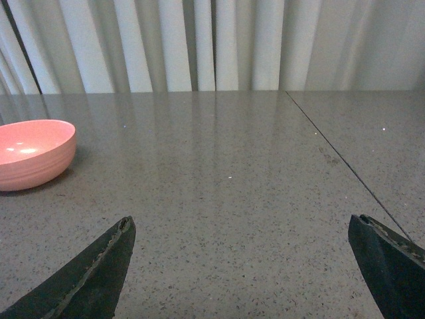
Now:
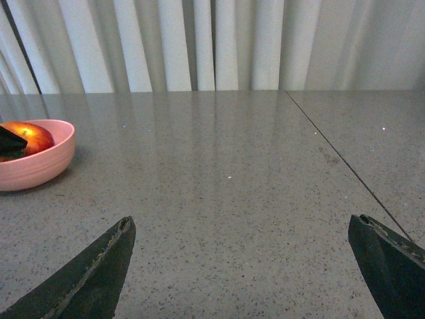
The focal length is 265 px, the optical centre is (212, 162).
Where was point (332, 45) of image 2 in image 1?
[332, 45]
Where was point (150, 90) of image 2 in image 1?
[150, 90]
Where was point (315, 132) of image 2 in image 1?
[315, 132]
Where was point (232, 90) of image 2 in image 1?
[232, 90]
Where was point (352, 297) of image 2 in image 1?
[353, 297]
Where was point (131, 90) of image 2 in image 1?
[132, 90]
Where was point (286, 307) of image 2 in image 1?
[286, 307]
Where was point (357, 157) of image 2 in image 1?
[357, 157]
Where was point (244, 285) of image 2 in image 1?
[244, 285]
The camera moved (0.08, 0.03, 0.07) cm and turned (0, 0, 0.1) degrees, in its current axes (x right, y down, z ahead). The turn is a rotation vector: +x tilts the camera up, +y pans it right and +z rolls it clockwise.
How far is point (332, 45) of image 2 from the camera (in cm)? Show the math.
Same point in image 1: (332, 45)
Lens distortion: small
With the camera's turn undone = (332, 45) rotated by (0, 0, -0.1) degrees = (332, 45)
Disparity in x = 332 − 332 = 0 px, too small to triangulate
Depth by eye ≈ 69.6 cm
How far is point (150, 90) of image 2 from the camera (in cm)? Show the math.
Same point in image 1: (150, 90)
Lens distortion: small
With the camera's turn undone = (150, 90) rotated by (0, 0, -0.1) degrees = (150, 90)
Disparity in x = 150 − 150 = 0 px, too small to triangulate
Depth by eye ≈ 73.5 cm
